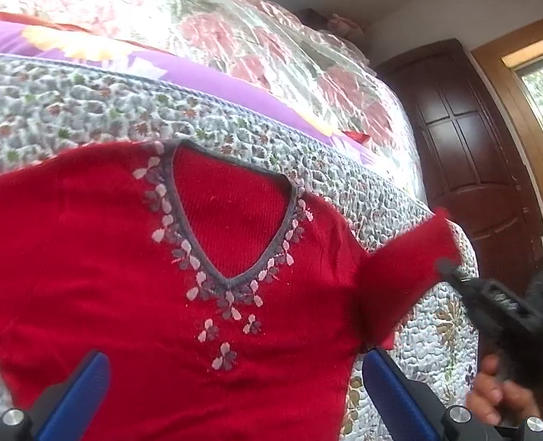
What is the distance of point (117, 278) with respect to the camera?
0.261m

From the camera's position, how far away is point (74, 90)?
0.262 meters

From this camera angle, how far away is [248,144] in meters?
0.375

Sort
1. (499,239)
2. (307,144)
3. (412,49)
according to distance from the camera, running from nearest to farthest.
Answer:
(307,144)
(499,239)
(412,49)

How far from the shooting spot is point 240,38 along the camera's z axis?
0.892 m

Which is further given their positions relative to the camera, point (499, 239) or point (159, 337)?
point (499, 239)

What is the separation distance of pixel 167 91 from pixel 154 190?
4.75 inches

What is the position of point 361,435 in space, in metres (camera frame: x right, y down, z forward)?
(0.158, 0.341, 0.405)

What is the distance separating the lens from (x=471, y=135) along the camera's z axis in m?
1.158

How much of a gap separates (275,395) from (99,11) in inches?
36.53

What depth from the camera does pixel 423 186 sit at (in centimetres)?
114.4

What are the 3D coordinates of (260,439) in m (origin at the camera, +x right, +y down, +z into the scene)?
(-0.006, 0.250, 0.295)

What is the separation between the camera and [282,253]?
1.269ft

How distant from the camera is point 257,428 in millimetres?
298

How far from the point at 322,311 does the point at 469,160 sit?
1.155m

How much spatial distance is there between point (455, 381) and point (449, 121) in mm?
1122

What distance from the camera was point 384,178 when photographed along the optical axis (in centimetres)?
55.1

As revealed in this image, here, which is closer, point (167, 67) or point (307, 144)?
point (167, 67)

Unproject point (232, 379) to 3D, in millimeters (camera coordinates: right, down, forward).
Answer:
(-40, 169, 301)

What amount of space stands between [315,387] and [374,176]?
0.356 meters

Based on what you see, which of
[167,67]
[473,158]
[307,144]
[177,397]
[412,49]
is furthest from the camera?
[412,49]

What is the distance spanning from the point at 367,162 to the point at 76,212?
0.456 meters
